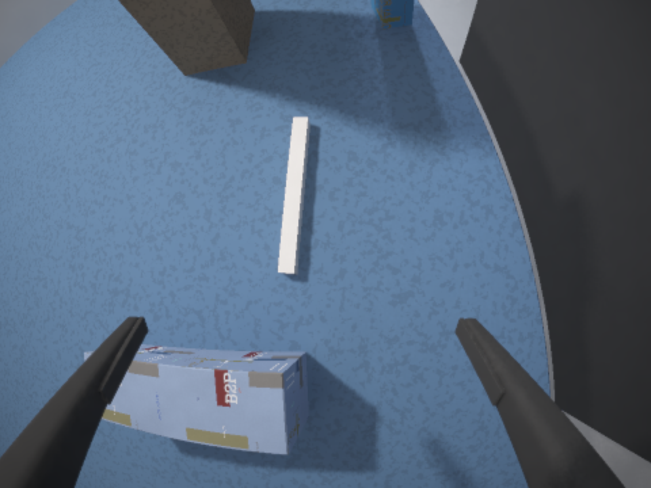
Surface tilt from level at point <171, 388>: 0°
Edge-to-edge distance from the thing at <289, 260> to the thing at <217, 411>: 0.055 m
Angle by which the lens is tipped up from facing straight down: 11°
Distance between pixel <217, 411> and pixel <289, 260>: 0.109 m
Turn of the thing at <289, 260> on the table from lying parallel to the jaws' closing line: 85°
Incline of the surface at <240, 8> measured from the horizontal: 90°
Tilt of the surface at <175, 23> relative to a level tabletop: 90°
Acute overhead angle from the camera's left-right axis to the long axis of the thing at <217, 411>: 3°
